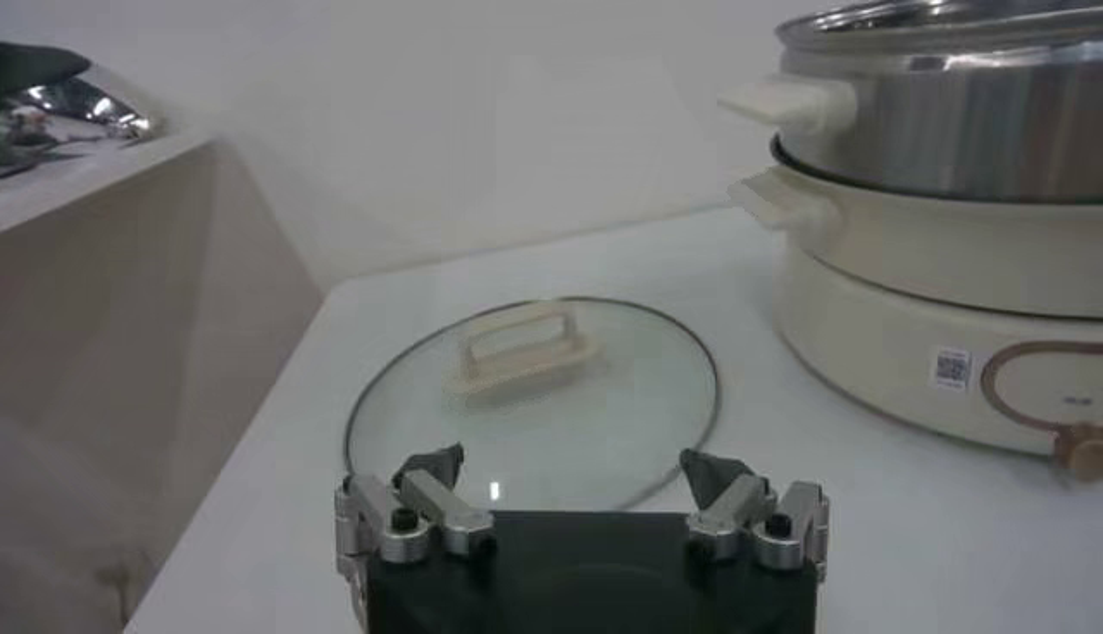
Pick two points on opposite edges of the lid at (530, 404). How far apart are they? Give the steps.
Actual size ≈ 28.0 cm
Edge pixels: (357, 404), (717, 404)
Size in pixels = 717 - 357 = 360 px
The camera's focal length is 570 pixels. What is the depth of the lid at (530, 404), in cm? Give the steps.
Distance from the camera = focal length × actual size / size in pixels = 570 × 28.0 / 360 = 44.3 cm
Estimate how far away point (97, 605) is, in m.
0.97
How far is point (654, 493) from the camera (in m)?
0.33
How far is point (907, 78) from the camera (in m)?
0.25
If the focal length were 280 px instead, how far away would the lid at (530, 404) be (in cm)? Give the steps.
Distance from the camera = focal length × actual size / size in pixels = 280 × 28.0 / 360 = 21.8 cm
